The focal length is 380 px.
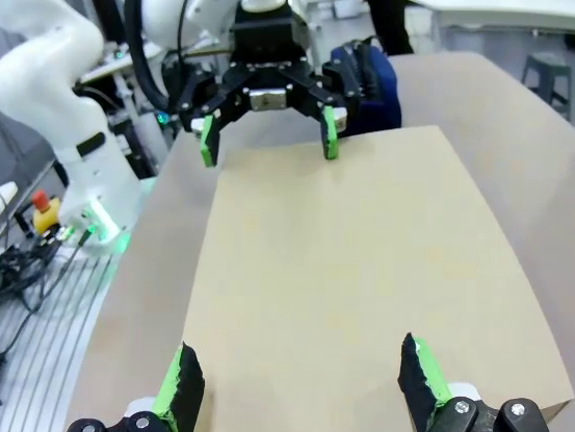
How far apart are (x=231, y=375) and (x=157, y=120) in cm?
226.7

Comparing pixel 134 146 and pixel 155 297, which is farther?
pixel 134 146

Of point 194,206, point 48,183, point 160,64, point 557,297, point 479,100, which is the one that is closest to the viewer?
point 557,297

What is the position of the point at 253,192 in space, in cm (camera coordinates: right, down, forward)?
(-2.4, -1.7, 26.9)

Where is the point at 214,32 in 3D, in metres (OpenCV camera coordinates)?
(-0.076, -0.191, 0.358)

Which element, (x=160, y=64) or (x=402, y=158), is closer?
(x=402, y=158)

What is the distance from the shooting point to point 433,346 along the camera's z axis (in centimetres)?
15.2

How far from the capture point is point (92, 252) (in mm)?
626

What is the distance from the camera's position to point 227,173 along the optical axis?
29.6cm

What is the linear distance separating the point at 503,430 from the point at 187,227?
0.374 metres

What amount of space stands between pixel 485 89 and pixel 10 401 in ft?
2.975

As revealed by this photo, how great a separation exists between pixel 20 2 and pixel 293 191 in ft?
1.793

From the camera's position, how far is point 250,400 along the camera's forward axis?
150 mm

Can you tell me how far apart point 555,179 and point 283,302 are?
349 millimetres

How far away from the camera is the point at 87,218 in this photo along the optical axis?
0.617 metres

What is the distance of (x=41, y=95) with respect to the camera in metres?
0.444

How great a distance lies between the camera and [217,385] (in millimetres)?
158

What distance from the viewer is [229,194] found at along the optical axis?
27.3 centimetres

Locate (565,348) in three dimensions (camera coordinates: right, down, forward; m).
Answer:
(0.201, 0.092, 0.208)

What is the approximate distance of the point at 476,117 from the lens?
475 millimetres

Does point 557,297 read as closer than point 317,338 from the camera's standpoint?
No

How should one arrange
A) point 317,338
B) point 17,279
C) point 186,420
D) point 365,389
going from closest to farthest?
point 186,420 → point 365,389 → point 317,338 → point 17,279

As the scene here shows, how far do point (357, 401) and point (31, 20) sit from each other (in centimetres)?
65.9
